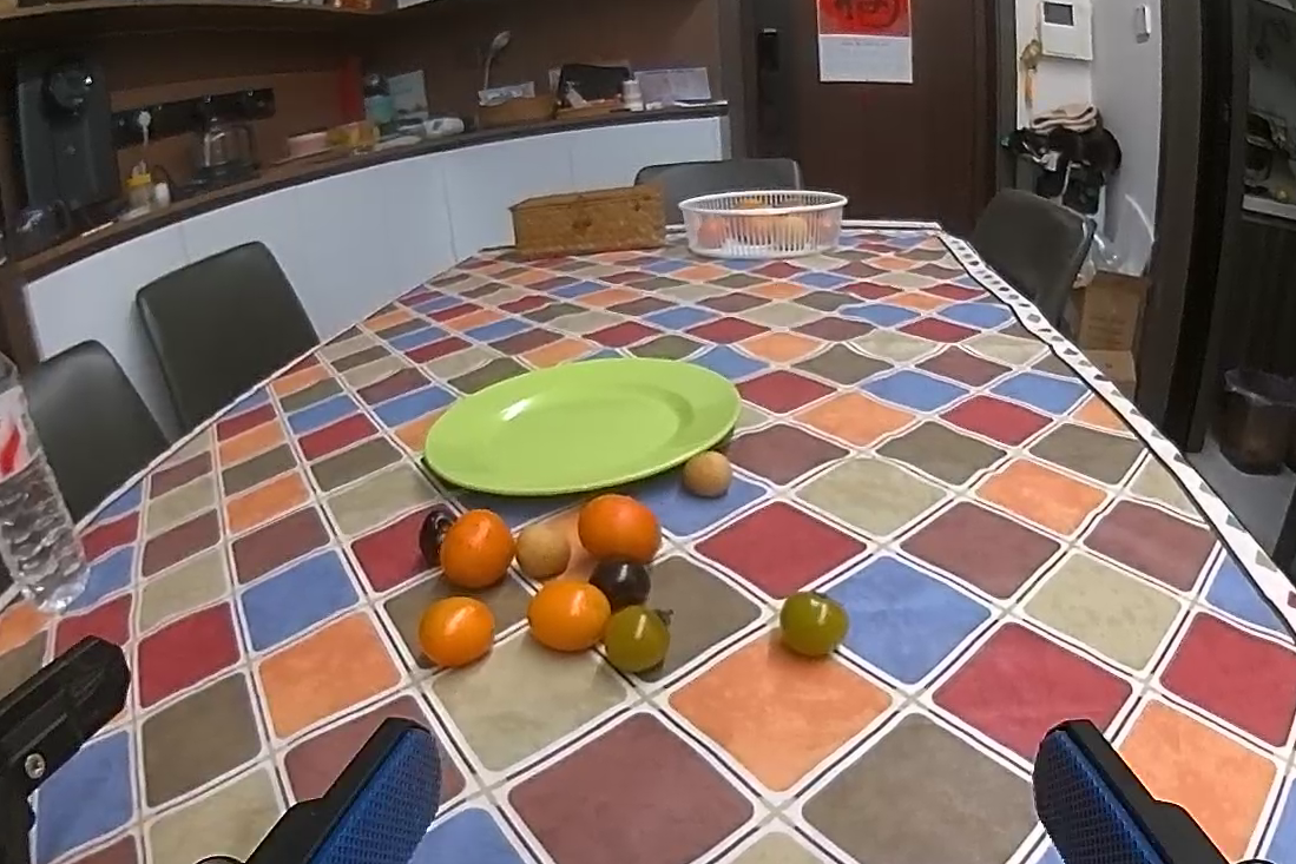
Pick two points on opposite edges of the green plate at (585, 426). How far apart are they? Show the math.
Real size ≈ 22.0 cm
Edge pixels: (424, 451), (739, 401)
Size in the image = √((739 − 424)² + (451 − 401)²) = 319 px
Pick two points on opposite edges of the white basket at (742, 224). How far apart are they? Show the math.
Real size ≈ 23.3 cm
Edge pixels: (685, 223), (840, 223)
Size in the image = 840 − 685 = 155 px
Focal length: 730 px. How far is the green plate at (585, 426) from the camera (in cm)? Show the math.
Depth = focal length × real size / size in the image = 730 × 22.0 / 319 = 50.3 cm
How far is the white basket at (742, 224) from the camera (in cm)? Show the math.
Depth = focal length × real size / size in the image = 730 × 23.3 / 155 = 109.7 cm
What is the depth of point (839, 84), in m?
2.252
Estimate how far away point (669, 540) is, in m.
0.389
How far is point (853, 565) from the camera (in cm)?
36.0
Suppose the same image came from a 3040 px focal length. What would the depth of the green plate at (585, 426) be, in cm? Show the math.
Depth = focal length × real size / size in the image = 3040 × 22.0 / 319 = 209.7 cm
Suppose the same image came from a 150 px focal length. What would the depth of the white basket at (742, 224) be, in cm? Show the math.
Depth = focal length × real size / size in the image = 150 × 23.3 / 155 = 22.5 cm
